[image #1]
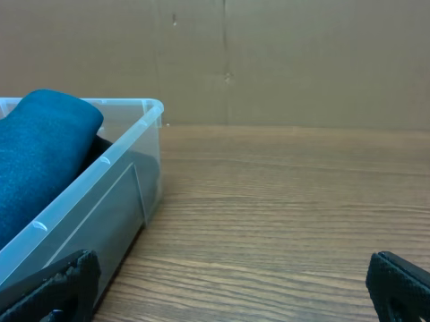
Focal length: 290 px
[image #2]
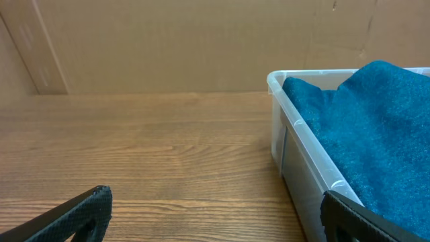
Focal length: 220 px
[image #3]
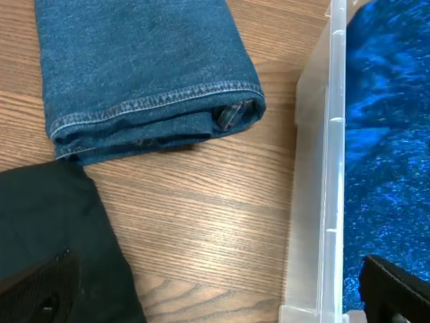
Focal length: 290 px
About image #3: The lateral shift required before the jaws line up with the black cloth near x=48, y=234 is 14.9 centimeters left.
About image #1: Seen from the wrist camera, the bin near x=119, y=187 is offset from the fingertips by 10.9 centimeters left.
